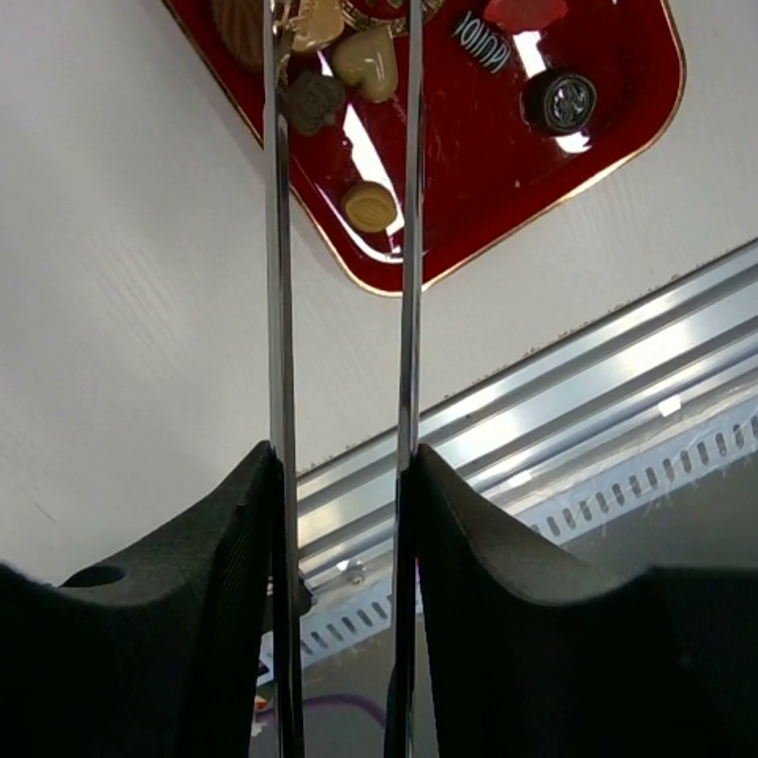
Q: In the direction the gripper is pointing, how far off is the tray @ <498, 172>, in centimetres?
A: 17.3 centimetres
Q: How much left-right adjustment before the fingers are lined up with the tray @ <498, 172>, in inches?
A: Right 2.7 inches
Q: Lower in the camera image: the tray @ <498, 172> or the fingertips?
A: The fingertips
